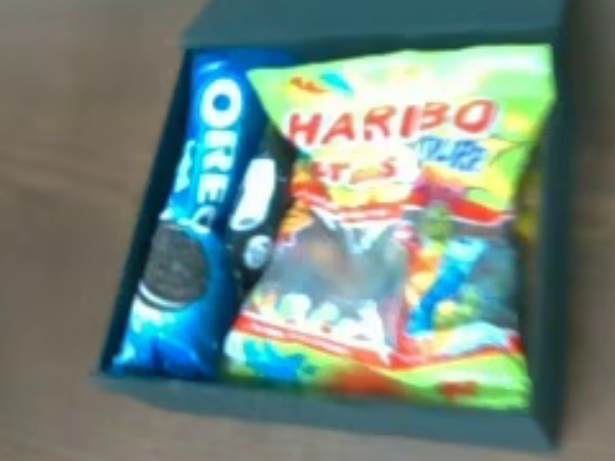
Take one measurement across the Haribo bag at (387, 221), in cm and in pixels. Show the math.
Real span ≈ 14.9 cm
Opposite edges: (374, 392), (401, 53)
Span in the image = √((401 − 374)² + (392 − 53)²) = 340 px
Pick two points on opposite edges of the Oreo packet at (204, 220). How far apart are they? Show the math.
Real span ≈ 16.1 cm
Opposite edges: (163, 375), (250, 51)
Span in the image = √((250 − 163)² + (375 − 51)²) = 335 px
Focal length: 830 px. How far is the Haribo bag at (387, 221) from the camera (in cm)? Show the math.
Distance from the camera = focal length × real span ÷ span in the image = 830 × 14.9 ÷ 340 = 36.4 cm
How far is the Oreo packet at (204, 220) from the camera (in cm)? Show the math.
Distance from the camera = focal length × real span ÷ span in the image = 830 × 16.1 ÷ 335 = 39.9 cm
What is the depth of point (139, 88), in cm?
54.7
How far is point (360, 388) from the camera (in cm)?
34.2
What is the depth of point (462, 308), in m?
0.34
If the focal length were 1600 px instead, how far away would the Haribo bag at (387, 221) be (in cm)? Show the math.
Distance from the camera = focal length × real span ÷ span in the image = 1600 × 14.9 ÷ 340 = 70.1 cm
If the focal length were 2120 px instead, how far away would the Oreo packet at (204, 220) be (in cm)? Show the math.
Distance from the camera = focal length × real span ÷ span in the image = 2120 × 16.1 ÷ 335 = 101.9 cm
